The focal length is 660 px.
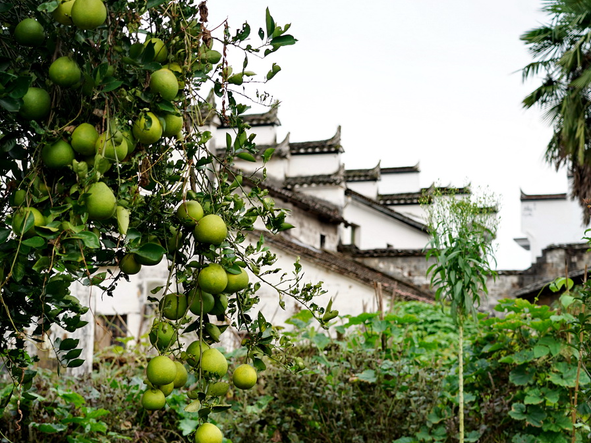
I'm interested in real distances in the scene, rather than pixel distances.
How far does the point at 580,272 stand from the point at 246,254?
1324 cm

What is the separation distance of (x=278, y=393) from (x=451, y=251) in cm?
172

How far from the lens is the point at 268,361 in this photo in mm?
5235

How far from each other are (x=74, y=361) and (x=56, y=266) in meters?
0.47

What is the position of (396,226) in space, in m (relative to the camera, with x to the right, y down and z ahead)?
(3.20, 0.17, 20.82)

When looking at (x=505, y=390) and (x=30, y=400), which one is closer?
(x=30, y=400)

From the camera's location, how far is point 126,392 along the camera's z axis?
174 inches

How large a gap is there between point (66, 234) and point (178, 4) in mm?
488

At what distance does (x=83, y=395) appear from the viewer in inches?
167

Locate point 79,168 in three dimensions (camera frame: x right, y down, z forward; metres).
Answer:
(-0.33, -0.08, 1.00)

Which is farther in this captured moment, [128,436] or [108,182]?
[128,436]

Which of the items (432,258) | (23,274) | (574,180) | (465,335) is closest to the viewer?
(23,274)

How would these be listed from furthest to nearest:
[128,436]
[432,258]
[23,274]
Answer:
[432,258], [128,436], [23,274]

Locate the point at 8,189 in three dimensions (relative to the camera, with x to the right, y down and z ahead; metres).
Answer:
(-0.60, -0.07, 1.35)

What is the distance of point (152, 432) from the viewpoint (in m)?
4.13

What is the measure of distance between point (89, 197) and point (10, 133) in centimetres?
31

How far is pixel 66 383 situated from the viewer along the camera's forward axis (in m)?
4.31

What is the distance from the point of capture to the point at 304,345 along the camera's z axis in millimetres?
5523

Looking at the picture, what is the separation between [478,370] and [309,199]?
1324cm

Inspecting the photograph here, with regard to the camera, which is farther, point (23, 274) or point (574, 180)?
point (574, 180)

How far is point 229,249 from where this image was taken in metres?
1.28

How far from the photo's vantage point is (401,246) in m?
20.8

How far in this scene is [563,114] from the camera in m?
11.7
